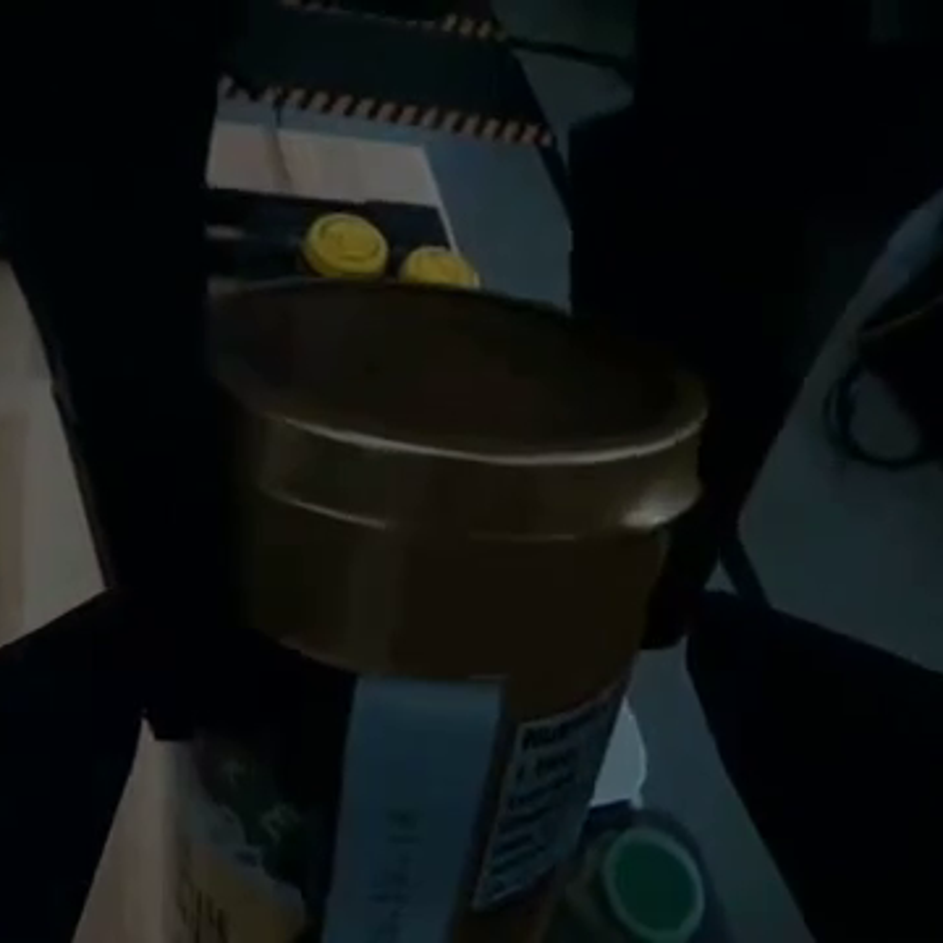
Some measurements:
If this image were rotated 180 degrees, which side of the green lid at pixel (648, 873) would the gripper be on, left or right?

right

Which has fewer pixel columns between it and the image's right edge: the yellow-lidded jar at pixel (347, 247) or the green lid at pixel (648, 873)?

the green lid

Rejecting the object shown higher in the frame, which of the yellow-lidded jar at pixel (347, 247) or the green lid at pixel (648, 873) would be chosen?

the green lid

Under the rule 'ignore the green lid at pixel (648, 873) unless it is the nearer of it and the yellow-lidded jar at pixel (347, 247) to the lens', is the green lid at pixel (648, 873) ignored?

no

